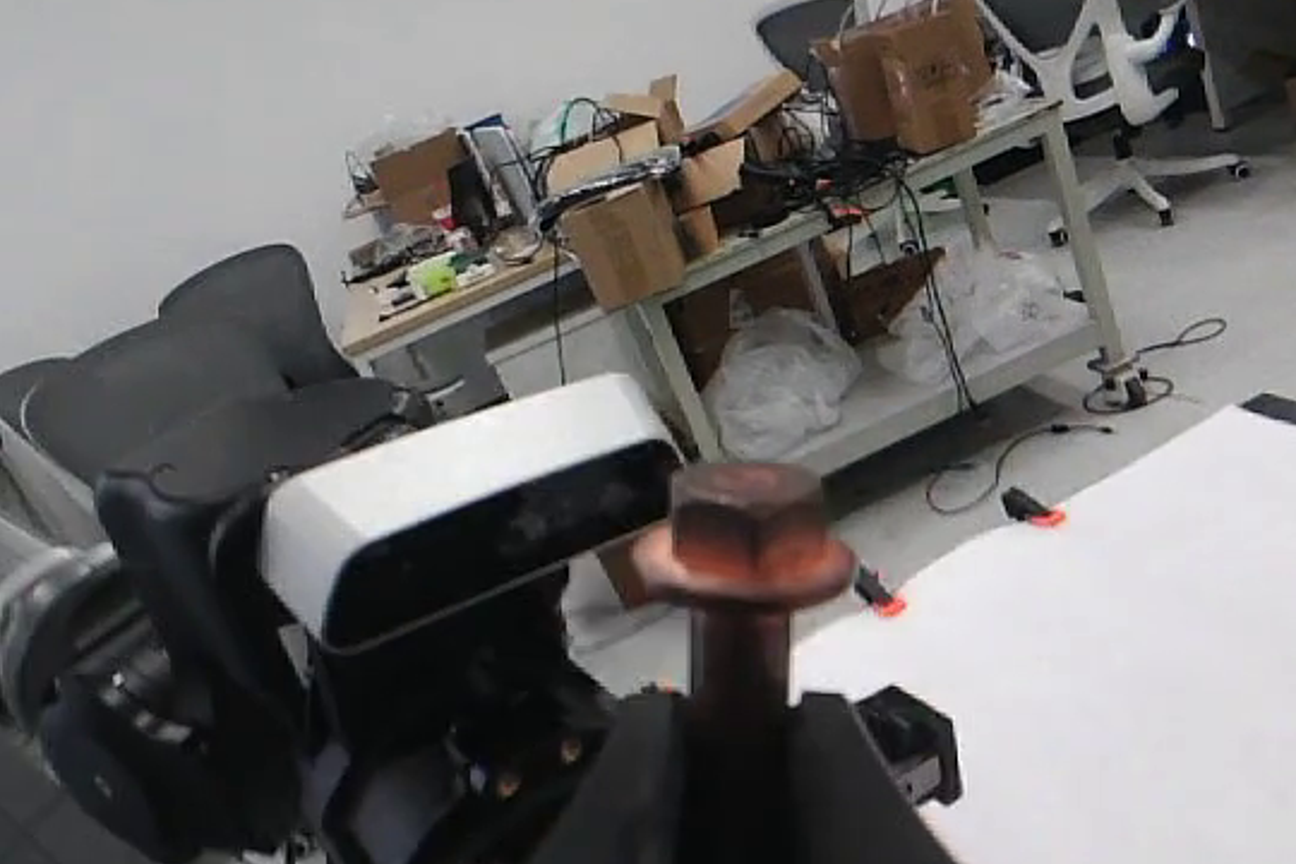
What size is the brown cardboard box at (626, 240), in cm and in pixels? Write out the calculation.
Actual size ~ 19.2 cm
Endpoints: (609, 198), (649, 295)
Size in the image = sqrt((649 - 609)**2 + (295 - 198)**2) = 105 px
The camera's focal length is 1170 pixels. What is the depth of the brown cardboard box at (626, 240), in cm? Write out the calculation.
Depth = focal length * actual size / size in the image = 1170 * 19.2 / 105 = 213.9 cm
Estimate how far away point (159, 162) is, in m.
3.373
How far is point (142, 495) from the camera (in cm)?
24.5
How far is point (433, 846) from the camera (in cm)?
20.4
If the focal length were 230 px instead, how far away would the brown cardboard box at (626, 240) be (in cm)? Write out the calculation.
Depth = focal length * actual size / size in the image = 230 * 19.2 / 105 = 42.1 cm
